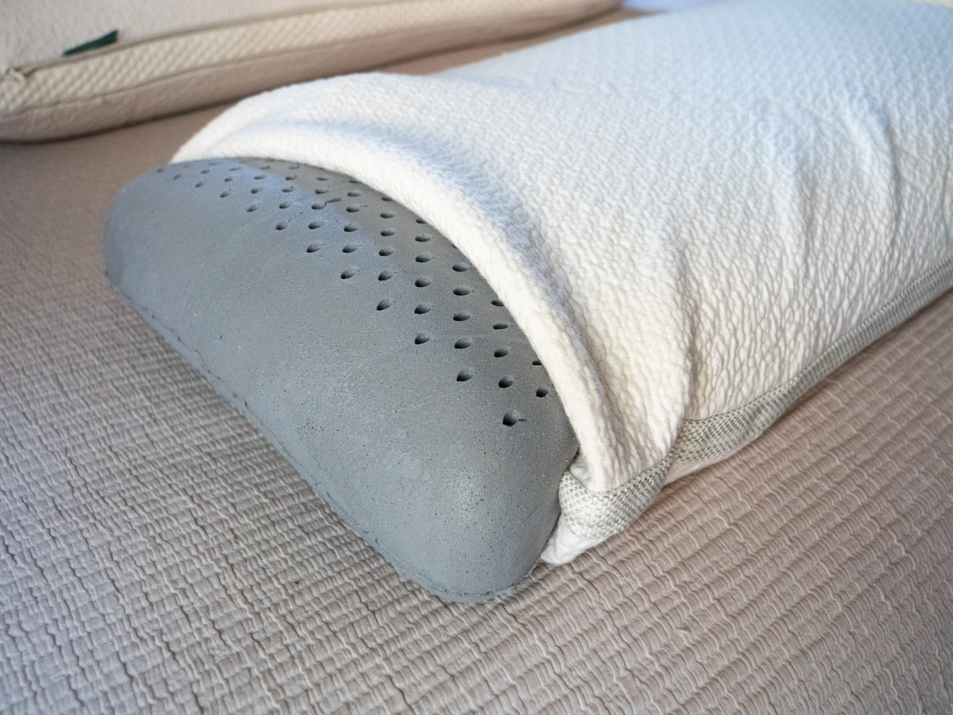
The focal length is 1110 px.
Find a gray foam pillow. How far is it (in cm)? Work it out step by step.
Location: (356, 358)
Opposite edges: (153, 171), (546, 537)
Size in the image = sqrt((546 - 153)^2 + (537 - 171)^2) = 537 px
Real size ≈ 34.0 cm
Depth = focal length * real size / size in the image = 1110 * 34.0 / 537 = 70.3 cm
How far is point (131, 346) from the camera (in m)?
0.89
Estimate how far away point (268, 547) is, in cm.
73.3
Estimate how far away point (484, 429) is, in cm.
65.1
